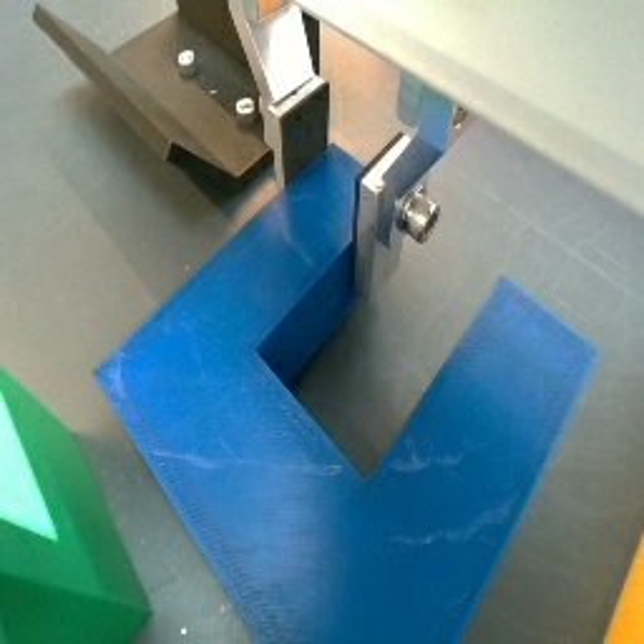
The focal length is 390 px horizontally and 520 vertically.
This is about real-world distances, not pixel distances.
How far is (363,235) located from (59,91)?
21.1 centimetres

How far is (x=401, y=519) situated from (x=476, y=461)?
0.024m

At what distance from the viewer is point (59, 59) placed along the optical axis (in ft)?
0.797

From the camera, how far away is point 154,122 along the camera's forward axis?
0.518ft

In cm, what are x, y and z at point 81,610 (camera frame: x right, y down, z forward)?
(-5.1, 4.8, 8.6)

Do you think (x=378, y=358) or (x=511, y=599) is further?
(x=378, y=358)

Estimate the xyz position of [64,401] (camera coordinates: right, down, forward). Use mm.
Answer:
(-95, 23, 147)

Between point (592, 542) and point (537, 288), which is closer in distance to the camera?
point (592, 542)

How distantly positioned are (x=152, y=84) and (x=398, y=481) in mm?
208

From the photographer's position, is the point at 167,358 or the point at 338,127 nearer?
the point at 167,358

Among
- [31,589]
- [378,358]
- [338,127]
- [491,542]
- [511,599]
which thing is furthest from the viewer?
[338,127]

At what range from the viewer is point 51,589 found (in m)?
0.075

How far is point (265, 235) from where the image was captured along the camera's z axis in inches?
5.51

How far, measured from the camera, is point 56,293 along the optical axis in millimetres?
168

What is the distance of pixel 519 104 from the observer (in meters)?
0.062

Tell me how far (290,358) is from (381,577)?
6.5cm

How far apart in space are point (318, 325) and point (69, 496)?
86 millimetres

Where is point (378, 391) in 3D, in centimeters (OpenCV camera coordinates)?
(2.4, 2.0, 14.7)

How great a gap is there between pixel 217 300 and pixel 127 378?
0.032 metres

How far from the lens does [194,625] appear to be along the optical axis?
0.116 metres

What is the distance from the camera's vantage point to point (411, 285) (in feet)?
0.546

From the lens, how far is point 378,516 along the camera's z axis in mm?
98

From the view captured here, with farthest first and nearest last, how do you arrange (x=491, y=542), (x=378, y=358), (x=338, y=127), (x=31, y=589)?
(x=338, y=127) → (x=378, y=358) → (x=491, y=542) → (x=31, y=589)
